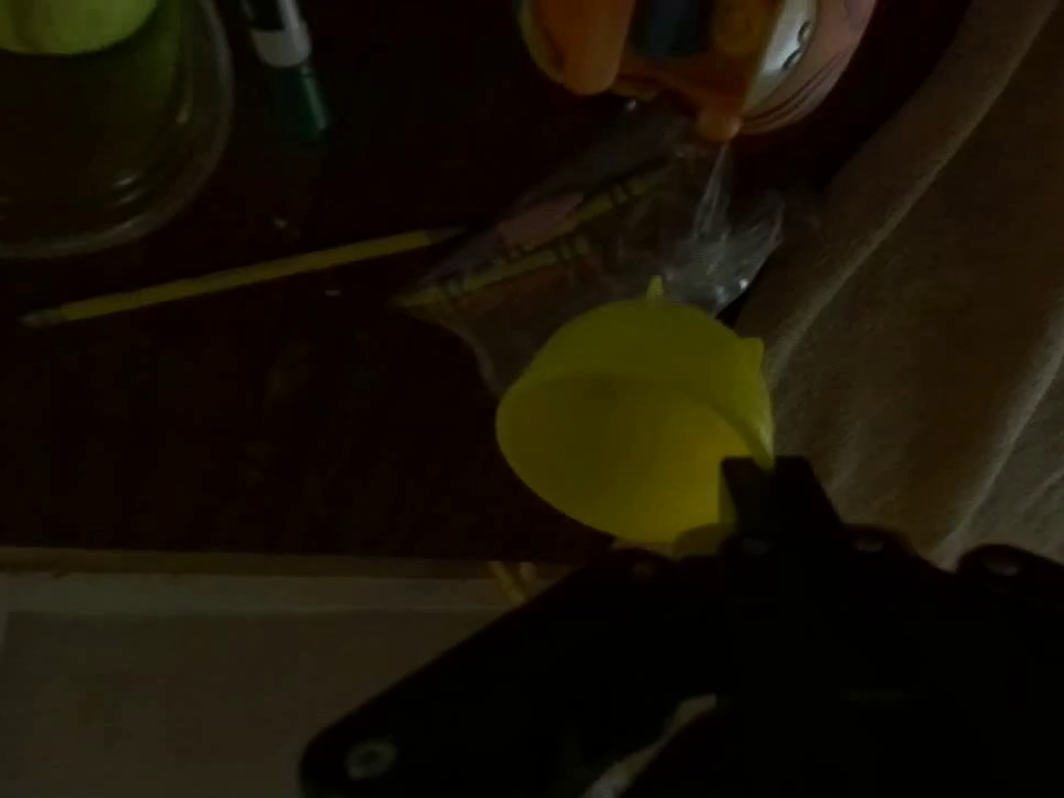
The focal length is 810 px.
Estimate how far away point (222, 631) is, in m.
1.574
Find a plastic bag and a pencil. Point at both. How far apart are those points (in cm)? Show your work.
Plastic bag: pixel (619, 238), depth ≈ 34.8 cm
Pencil: pixel (241, 276), depth ≈ 33.1 cm
Difference across the image ≈ 15.5 cm
Depth difference = 34.8 - 33.1 = 1.7 cm
Total distance = √(difference across the image² + depth difference²) = √(15.5² + 1.7²) = 15.6 cm
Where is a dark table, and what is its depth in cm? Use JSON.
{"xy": [298, 444], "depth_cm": 41.5}
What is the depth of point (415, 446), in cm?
44.0
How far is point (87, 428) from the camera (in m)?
0.370
